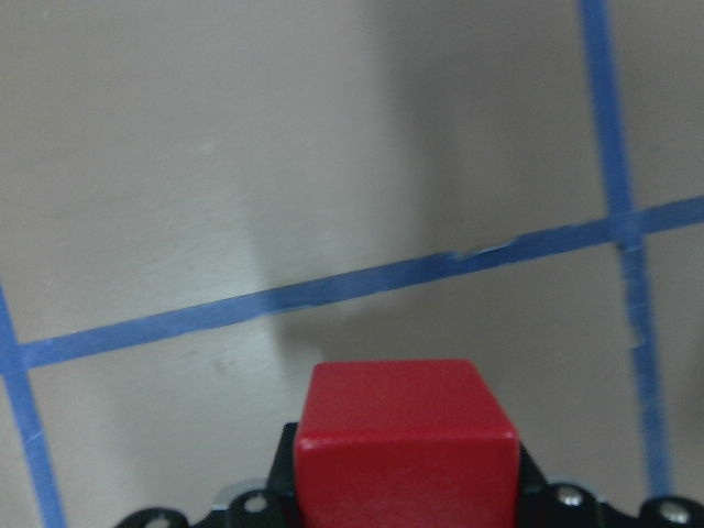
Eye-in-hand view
At what distance from the camera does the spot at pixel x=682, y=438 appear?
about 20.5 centimetres
What's the distance from my viewpoint to the spot at pixel x=19, y=209?
about 19.4 centimetres
Give me the range from the camera to the spot at pixel x=267, y=442.
about 20.5 centimetres
